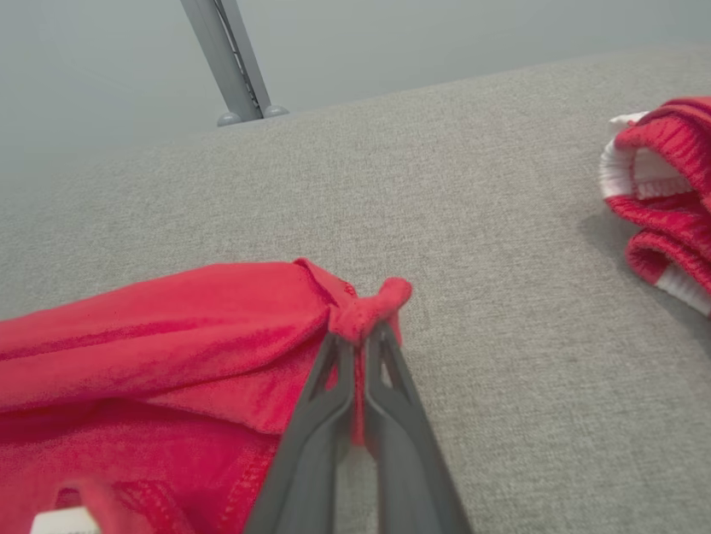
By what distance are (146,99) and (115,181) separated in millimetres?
417

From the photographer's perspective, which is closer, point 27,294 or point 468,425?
point 468,425

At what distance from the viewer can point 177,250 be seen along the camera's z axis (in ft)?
0.69

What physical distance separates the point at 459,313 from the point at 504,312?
0.02m

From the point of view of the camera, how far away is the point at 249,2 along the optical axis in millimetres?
540

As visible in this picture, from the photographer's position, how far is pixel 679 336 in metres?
0.14

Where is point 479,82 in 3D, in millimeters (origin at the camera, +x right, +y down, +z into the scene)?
(86, -129, 304)

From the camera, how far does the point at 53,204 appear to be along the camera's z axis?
0.911 ft

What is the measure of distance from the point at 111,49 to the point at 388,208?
1.889 ft

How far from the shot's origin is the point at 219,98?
2.079 ft

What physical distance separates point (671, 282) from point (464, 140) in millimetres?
132

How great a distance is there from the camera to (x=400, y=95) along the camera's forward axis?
313mm

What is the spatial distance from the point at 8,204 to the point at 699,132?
394mm

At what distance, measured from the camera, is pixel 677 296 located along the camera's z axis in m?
0.15

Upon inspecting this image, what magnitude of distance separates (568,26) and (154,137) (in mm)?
608

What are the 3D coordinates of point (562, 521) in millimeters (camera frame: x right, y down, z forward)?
(55, 67, 106)

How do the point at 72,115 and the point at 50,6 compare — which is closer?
the point at 50,6

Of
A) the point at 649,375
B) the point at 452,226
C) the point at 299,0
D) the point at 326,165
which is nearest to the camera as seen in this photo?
the point at 649,375

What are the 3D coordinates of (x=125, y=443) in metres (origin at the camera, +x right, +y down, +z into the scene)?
(-0.072, 0.055, 0.125)

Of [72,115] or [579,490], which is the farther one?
[72,115]

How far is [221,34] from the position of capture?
0.58 m

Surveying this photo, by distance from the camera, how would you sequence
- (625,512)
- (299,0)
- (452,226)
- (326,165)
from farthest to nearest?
(299,0) → (326,165) → (452,226) → (625,512)

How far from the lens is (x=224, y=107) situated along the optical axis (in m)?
0.64
